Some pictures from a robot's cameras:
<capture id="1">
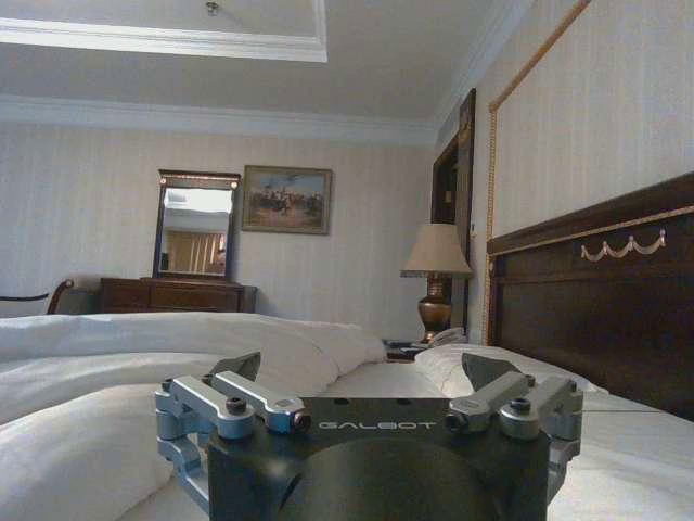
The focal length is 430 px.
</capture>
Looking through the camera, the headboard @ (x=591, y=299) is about 4.1 ft away.
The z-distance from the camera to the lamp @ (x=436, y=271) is 7.8 ft.
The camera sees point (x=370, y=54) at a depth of 9.3 ft.
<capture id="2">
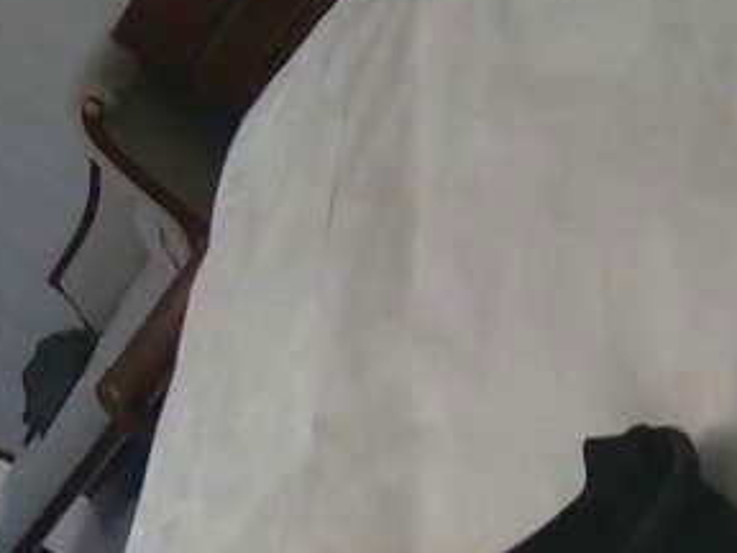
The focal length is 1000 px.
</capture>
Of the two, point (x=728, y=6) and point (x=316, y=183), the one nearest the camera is point (x=728, y=6).
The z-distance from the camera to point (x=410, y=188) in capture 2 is 2.3 ft.
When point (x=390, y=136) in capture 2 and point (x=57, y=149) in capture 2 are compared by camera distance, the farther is point (x=57, y=149) in capture 2.
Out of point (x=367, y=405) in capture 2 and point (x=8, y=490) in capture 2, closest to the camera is point (x=367, y=405) in capture 2.
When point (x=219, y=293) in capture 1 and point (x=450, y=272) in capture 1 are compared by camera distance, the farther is point (x=219, y=293) in capture 1.
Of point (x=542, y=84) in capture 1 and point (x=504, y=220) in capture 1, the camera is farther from point (x=504, y=220) in capture 1.
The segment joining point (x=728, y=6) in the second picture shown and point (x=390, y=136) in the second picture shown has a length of 1.3 ft.
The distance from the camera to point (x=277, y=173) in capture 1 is 12.6 ft.
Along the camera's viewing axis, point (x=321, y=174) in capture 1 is 12.6 ft out.
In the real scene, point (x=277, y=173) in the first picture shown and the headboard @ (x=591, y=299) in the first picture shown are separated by 10.0 ft, point to point.
